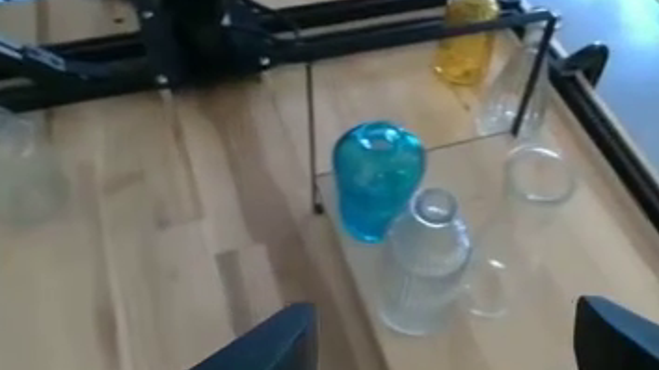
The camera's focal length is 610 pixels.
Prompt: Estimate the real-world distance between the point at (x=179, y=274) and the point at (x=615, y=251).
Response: 15.6 inches

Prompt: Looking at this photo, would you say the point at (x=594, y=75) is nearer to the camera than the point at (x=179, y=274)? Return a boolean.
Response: False

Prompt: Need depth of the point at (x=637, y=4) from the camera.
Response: 87.5 inches

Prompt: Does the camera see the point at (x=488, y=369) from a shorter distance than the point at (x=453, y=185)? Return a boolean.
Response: True

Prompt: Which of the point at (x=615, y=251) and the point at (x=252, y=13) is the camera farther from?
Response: The point at (x=252, y=13)

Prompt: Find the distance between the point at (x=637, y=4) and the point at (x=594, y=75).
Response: 72.7 inches

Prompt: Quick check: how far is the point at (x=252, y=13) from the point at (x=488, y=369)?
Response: 18.5 inches

